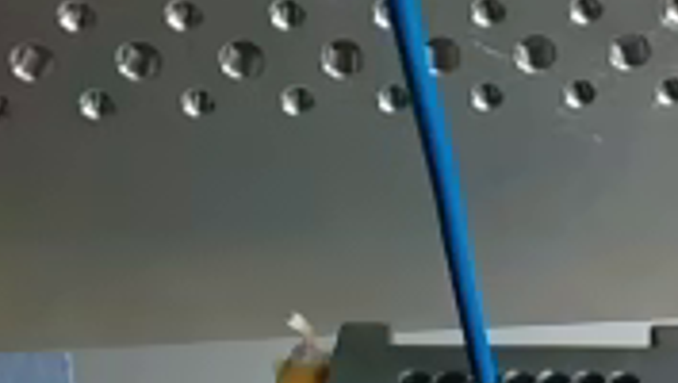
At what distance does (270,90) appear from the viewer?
0.805 feet

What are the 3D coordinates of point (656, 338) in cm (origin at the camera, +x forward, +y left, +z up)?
(12.5, -3.5, -1.6)

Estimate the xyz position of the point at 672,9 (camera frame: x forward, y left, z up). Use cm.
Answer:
(23.4, -6.9, 3.8)

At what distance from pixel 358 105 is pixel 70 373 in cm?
25.0

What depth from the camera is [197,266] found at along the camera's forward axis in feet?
0.90

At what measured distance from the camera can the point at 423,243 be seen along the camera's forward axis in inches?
10.58

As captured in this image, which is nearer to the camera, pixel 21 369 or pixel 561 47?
pixel 561 47

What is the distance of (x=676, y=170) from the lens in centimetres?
25.5

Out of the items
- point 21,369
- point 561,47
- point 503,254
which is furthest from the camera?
point 21,369

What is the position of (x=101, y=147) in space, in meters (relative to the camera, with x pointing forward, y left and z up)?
(0.255, 0.049, 0.009)

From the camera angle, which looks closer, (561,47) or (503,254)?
(561,47)

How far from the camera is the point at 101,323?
28.5 cm

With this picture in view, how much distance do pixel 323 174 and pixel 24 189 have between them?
0.208 feet

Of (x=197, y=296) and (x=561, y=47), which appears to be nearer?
(x=561, y=47)

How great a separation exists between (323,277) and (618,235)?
0.07 m

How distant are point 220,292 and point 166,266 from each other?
0.01 metres

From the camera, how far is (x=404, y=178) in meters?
0.26

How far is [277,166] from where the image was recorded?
257 millimetres

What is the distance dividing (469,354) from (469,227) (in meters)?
0.15

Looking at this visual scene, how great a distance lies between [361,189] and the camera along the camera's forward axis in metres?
0.26

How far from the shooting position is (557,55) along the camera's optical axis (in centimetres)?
23.9

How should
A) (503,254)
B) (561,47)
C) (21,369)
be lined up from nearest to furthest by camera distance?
(561,47) < (503,254) < (21,369)

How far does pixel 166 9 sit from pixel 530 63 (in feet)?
0.24
